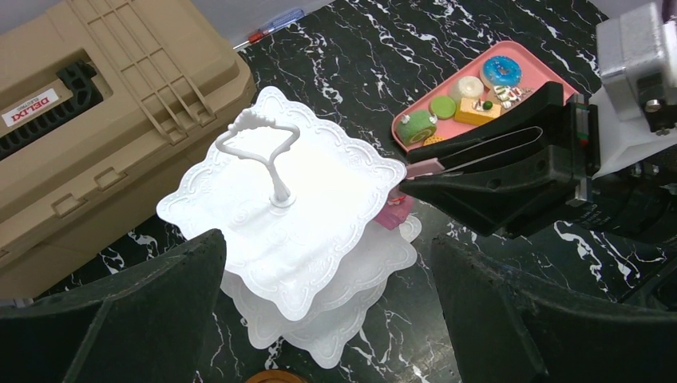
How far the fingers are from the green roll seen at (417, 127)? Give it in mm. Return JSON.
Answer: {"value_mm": 426}
